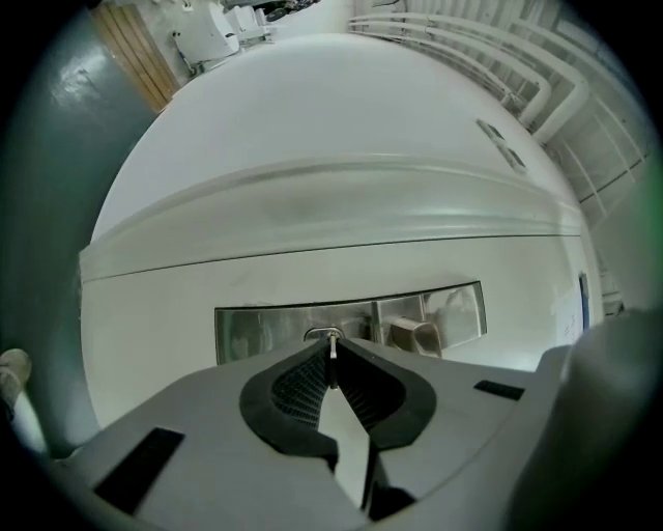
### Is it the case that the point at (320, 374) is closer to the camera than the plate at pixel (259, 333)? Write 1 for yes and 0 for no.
1

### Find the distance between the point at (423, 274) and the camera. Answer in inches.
6.5 inches.

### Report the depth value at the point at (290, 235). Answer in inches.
6.8 inches.

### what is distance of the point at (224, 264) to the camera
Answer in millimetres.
173 millimetres.

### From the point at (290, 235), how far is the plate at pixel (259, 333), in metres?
0.113 metres.

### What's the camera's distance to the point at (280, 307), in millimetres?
158 millimetres.

